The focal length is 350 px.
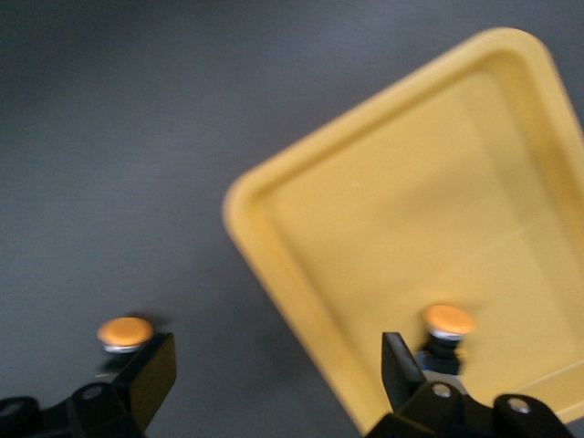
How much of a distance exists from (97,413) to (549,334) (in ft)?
1.20

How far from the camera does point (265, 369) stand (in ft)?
1.13

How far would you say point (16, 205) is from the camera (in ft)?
1.03

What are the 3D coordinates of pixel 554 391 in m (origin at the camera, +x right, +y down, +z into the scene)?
(0.236, 0.156, 0.318)

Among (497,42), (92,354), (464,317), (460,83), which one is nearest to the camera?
(497,42)

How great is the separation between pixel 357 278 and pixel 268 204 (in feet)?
0.33

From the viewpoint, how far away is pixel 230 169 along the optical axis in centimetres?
29.7

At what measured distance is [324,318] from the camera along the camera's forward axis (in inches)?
12.39

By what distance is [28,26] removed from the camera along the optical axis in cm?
27.6

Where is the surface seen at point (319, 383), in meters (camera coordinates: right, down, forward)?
(0.025, 0.161, 0.347)

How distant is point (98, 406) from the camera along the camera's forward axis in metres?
0.10

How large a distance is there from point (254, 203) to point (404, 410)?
0.21 m

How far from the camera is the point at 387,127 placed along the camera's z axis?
0.28m

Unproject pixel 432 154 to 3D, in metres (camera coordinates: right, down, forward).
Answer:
(0.112, -0.053, 0.285)

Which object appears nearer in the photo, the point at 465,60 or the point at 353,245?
the point at 465,60

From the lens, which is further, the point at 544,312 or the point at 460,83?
the point at 544,312

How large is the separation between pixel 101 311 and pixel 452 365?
323 millimetres

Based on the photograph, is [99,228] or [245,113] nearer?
[245,113]

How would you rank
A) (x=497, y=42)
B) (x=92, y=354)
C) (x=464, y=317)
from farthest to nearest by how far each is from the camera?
(x=92, y=354)
(x=464, y=317)
(x=497, y=42)

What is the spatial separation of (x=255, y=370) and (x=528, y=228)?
0.918 ft

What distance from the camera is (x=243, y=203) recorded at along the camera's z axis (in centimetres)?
27.4

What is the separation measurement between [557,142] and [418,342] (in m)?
0.20

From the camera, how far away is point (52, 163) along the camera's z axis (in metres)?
0.30
